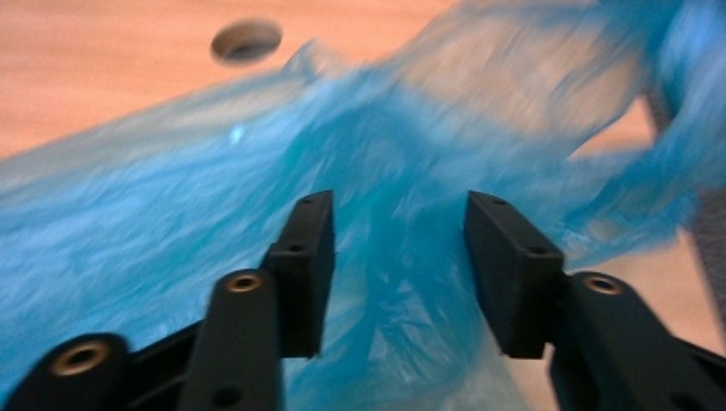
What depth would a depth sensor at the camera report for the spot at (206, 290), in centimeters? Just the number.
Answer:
16.6
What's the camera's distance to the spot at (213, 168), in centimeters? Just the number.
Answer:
19.8
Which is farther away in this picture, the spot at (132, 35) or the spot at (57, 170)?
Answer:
spot at (132, 35)
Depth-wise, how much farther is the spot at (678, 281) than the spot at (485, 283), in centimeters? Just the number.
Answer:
6.5
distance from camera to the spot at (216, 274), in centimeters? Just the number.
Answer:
17.0
